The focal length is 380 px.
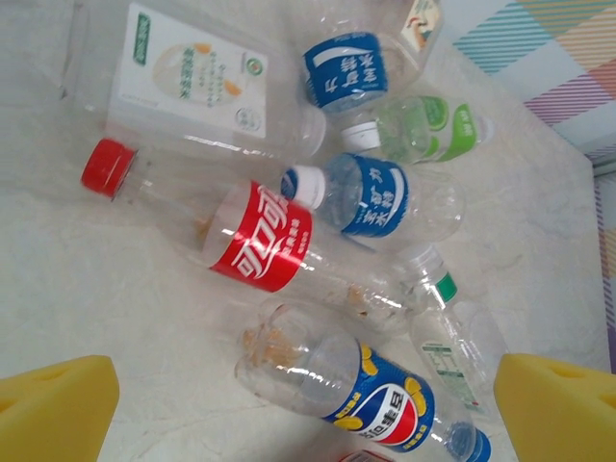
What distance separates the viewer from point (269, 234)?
8.54 inches

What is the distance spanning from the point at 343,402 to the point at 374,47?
0.856 feet

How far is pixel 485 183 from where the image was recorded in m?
0.465

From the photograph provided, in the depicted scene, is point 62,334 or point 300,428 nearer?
point 62,334

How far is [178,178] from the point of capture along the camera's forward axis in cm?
22.1

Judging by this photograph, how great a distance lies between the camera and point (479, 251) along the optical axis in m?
0.431

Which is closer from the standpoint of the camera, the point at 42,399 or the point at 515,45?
the point at 42,399

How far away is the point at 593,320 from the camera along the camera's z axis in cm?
55.6

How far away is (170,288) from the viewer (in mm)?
241

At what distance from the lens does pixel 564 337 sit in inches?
19.67

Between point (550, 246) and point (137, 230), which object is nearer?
point (137, 230)

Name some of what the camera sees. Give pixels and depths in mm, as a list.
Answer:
- Pepsi bottle (371, 399): 236 mm
- Coca-Cola bottle (260, 236): 214 mm

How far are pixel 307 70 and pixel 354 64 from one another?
41 mm

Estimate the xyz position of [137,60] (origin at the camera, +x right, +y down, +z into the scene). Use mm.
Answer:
(-90, -94, 204)

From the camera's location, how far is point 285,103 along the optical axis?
0.842 feet

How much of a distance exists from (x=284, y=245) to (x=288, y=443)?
14.6 centimetres

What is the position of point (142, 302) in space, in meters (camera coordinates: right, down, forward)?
(-0.098, 0.043, 0.231)

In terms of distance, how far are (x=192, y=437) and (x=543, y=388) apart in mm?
215
